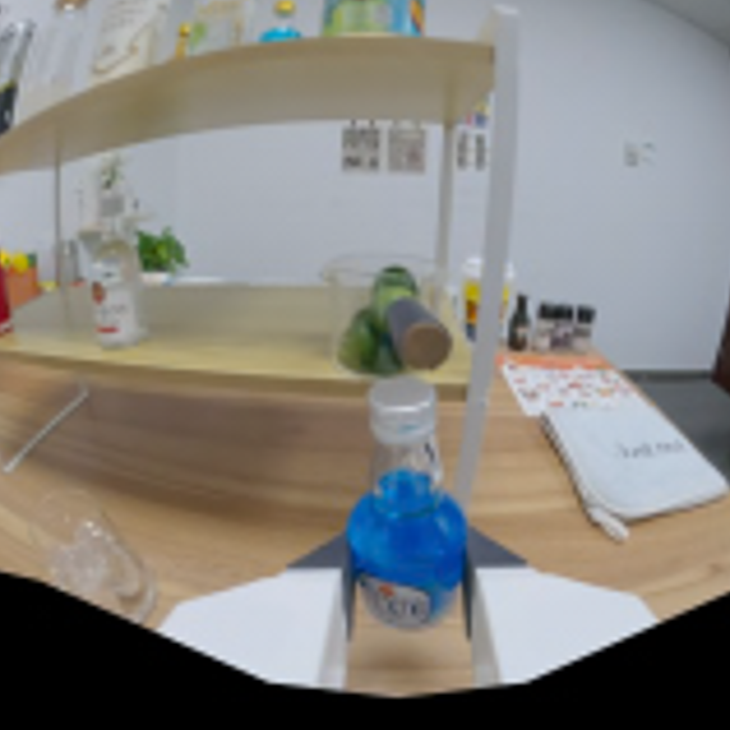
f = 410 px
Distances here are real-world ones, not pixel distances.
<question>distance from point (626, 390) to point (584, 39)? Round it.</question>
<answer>7 ft</answer>
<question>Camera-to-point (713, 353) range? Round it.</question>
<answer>7 ft</answer>
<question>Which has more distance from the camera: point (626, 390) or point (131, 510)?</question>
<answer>point (626, 390)</answer>
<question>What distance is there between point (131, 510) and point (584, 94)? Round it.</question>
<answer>8 ft</answer>
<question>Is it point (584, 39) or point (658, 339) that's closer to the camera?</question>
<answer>point (584, 39)</answer>
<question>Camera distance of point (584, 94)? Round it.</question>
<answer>5 ft</answer>
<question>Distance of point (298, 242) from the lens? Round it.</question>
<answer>7 ft</answer>
